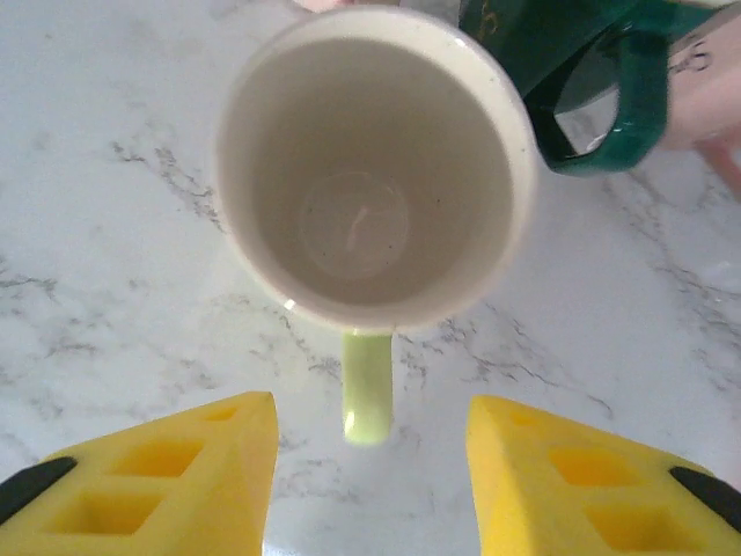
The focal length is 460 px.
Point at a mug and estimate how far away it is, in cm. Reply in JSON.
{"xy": [376, 170], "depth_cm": 20.5}
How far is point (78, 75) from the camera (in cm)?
20.5
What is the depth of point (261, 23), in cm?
21.5
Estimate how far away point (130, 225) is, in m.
0.20
